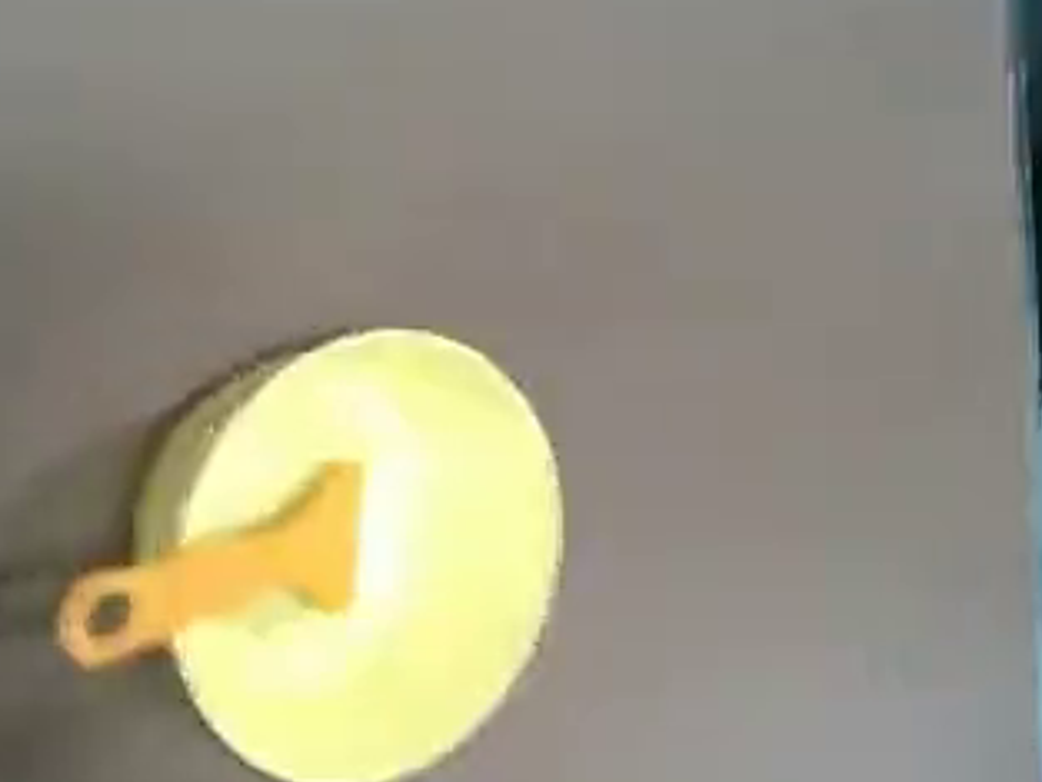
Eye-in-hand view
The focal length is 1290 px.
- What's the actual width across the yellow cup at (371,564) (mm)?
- 118 millimetres.
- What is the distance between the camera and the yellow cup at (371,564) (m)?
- 0.375 metres.
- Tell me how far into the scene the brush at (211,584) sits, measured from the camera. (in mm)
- 300 millimetres.
